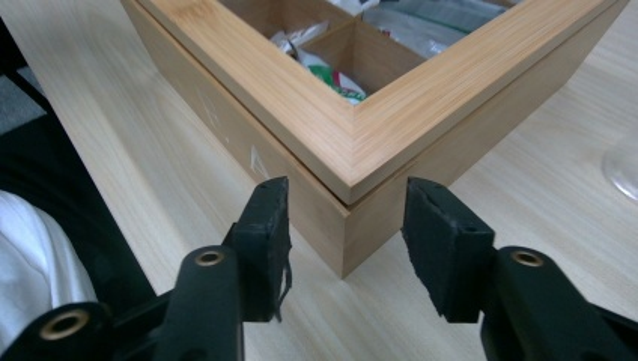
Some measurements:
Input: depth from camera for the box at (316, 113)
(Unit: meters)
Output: The depth is 0.111 metres.
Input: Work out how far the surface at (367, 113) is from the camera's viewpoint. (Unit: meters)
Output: It's 0.111 metres away.
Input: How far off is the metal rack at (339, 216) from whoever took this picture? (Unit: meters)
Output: I don't see a metal rack.
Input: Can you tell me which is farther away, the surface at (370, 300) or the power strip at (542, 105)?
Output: No power strip in view, so I can't say.
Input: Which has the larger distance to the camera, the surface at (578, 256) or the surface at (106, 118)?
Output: The surface at (106, 118) sits farther back.
